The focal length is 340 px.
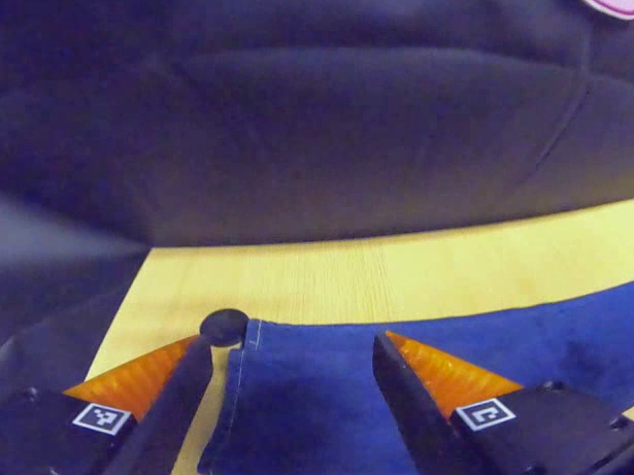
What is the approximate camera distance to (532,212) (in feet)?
1.48

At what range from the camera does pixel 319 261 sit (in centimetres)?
43.3

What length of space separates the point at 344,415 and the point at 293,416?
0.157ft

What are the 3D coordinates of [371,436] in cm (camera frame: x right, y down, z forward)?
(5.5, 21.2, 25.3)

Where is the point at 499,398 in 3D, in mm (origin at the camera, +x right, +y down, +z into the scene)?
(58, 60, 82)

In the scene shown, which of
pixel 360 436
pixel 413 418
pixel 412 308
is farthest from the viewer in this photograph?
pixel 412 308

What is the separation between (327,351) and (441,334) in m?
0.13

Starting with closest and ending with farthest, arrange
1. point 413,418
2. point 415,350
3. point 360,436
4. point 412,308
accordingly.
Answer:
point 413,418 → point 415,350 → point 360,436 → point 412,308

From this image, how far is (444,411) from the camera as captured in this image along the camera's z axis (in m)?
0.09

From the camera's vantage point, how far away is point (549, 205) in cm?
43.8

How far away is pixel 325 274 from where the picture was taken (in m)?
0.42

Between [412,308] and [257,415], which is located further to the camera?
[412,308]

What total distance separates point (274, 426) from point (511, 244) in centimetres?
40.9

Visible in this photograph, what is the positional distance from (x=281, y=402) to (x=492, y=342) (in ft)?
0.77

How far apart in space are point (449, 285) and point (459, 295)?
1.9 cm

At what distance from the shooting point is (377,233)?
1.466ft

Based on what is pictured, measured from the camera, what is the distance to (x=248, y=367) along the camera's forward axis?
1.034 feet

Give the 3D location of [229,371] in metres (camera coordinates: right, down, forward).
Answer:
(-0.086, 0.161, 0.309)

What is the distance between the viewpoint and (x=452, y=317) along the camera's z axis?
13.79 inches

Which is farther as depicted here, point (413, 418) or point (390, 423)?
point (390, 423)

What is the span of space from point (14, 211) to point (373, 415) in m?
0.49

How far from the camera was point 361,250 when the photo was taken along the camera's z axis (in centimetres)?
44.5
